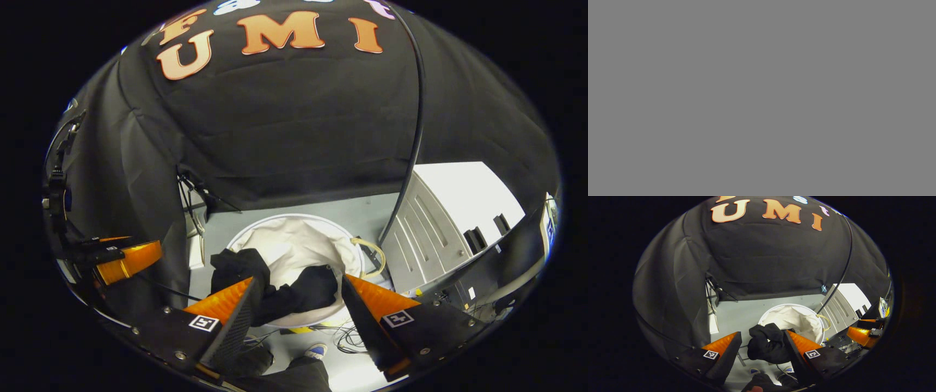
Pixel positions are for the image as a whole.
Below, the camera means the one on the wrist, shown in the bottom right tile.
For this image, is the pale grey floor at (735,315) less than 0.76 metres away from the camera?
no
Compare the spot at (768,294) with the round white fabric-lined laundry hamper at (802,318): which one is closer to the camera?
the round white fabric-lined laundry hamper at (802,318)
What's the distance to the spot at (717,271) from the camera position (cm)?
about 80 centimetres
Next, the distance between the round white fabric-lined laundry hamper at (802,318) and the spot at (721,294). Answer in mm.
about 953 millimetres
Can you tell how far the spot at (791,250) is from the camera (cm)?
about 69 centimetres
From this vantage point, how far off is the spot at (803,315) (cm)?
about 56 centimetres
